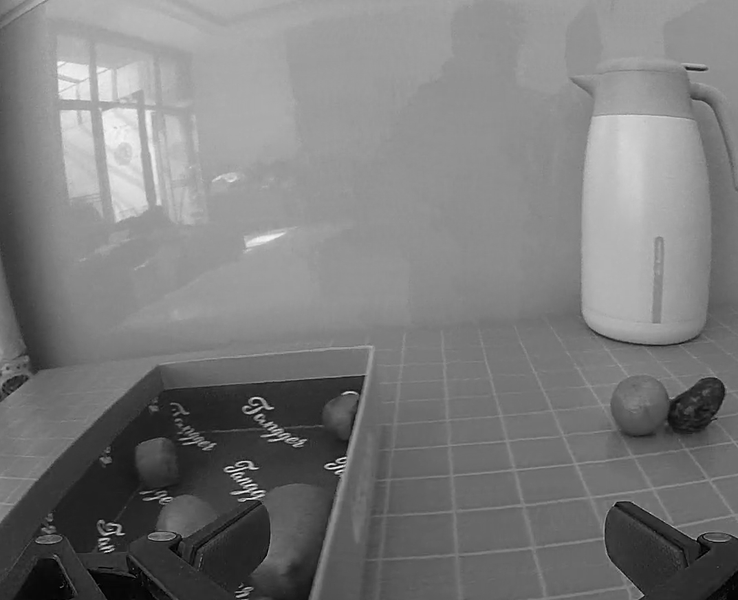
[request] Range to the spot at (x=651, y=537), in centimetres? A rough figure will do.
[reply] 9
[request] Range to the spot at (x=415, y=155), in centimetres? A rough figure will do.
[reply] 54
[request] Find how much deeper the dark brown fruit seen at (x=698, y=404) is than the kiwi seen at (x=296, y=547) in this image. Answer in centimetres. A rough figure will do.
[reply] 9
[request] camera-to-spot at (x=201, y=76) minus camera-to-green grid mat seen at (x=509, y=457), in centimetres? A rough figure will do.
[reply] 25
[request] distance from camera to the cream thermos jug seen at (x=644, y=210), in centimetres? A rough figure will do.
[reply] 39
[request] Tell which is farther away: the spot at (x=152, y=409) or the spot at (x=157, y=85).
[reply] spot at (x=157, y=85)
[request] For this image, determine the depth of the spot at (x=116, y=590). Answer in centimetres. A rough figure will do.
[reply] 8
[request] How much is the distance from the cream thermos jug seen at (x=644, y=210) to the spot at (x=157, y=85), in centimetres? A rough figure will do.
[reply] 55
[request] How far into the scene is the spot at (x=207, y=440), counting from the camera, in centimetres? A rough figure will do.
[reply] 36
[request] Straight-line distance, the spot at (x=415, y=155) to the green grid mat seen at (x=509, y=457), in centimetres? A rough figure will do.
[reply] 35
